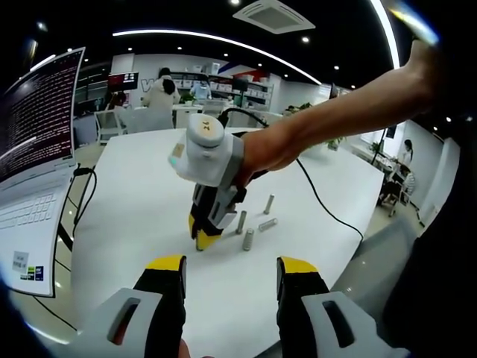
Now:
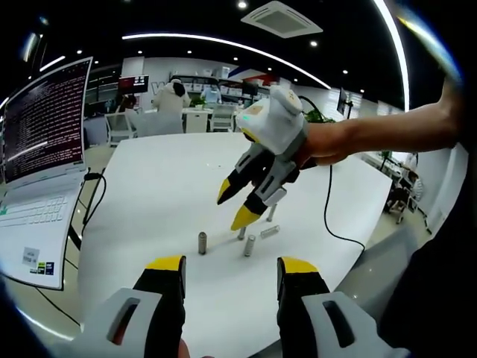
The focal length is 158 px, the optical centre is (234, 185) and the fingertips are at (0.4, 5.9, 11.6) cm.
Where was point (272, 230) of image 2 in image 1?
[270, 222]
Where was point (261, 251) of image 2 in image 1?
[260, 245]
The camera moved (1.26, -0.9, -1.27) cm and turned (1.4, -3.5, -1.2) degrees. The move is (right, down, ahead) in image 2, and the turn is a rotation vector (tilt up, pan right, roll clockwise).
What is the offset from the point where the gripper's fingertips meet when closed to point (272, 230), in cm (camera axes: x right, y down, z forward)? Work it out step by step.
In image 1: (270, 222)
Lens distortion: small
With the camera's turn undone = (270, 222) rotated by (-1.4, 3.5, 1.2) degrees = (280, 228)
Parallax in x = 280 − 272 = 8 px, too small to triangulate
Estimated depth ≈ 36.4 cm
Right of the camera ≈ 9.1 cm
Down from the camera ≈ 10.7 cm
Offset = (right, down, depth) − fingertips = (9.1, 10.7, 36.4) − (0.4, 5.9, 11.6) = (8.7, 4.8, 24.8) cm
Would the fingertips close on that exact spot? no
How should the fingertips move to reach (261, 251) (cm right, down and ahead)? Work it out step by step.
In image 1: (260, 245)
Lens distortion: small
With the camera's turn undone = (260, 245) rotated by (-1.4, 3.5, 1.2) degrees = (269, 251)
Parallax in x = 269 − 261 = 8 px, too small to triangulate
Estimated depth ≈ 31.4 cm
Right of the camera ≈ 5.6 cm
Down from the camera ≈ 14.1 cm
Offset = (right, down, depth) − fingertips = (5.6, 14.1, 31.4) − (0.4, 5.9, 11.6) = (5.2, 8.2, 19.8) cm
Would the fingertips close on that exact spot? no
